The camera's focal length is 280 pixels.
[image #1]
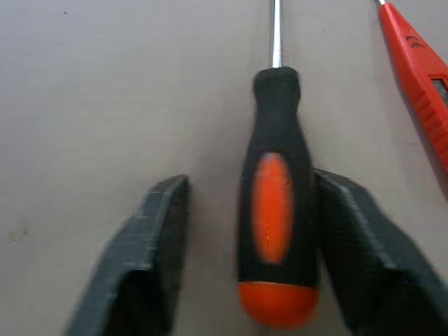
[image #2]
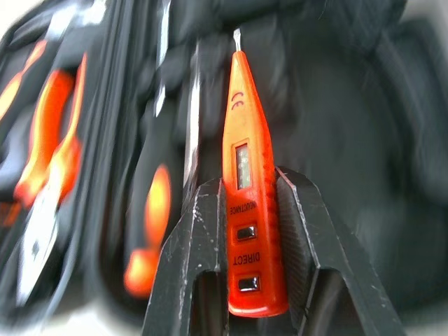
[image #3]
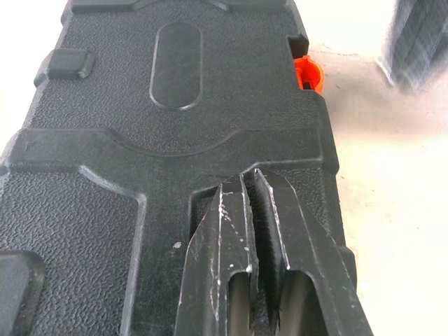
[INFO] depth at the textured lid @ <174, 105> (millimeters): 127
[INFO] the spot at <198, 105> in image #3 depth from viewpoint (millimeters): 127
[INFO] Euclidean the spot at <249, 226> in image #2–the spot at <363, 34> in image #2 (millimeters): 95
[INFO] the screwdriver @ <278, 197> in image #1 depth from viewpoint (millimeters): 81
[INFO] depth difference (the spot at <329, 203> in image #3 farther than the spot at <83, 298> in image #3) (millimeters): 26
